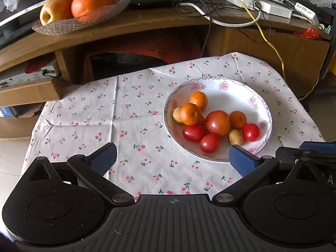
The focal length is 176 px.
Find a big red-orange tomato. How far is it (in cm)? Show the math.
Location: (217, 122)
Edge pixels: (214, 111), (220, 136)
Size in pixels = sqrt((220 - 214)**2 + (136 - 111)**2) = 26 px
Real size ~ 3.9 cm
Distance = focal length * real size / size in pixels = 176 * 3.9 / 26 = 26.4 cm
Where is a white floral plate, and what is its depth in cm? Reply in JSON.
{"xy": [256, 97], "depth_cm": 29.7}
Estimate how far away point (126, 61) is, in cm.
45.9
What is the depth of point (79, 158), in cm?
9.1
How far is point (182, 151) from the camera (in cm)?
26.5
